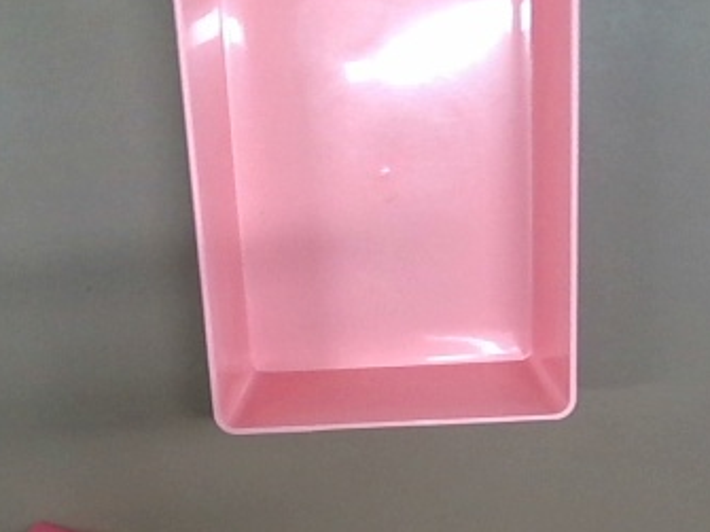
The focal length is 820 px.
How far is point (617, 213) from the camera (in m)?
0.614
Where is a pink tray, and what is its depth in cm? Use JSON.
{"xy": [382, 60], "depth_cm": 58.8}
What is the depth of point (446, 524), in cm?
67.7
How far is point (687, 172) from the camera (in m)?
0.607
